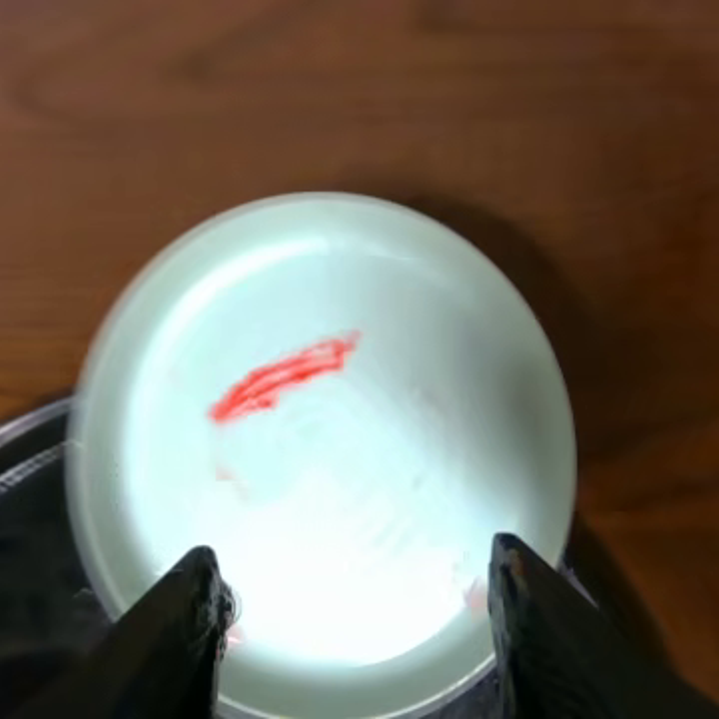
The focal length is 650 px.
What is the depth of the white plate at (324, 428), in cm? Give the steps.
Physical size: about 18.7 cm
Edge pixels: (74, 455), (574, 455)
Size in the image = 574 - 74 = 500 px
Distance from the camera = focal length * physical size / size in the image = 650 * 18.7 / 500 = 24.3 cm
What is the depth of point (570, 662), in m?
0.064
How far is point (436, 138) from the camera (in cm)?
31.2
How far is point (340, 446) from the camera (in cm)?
24.7
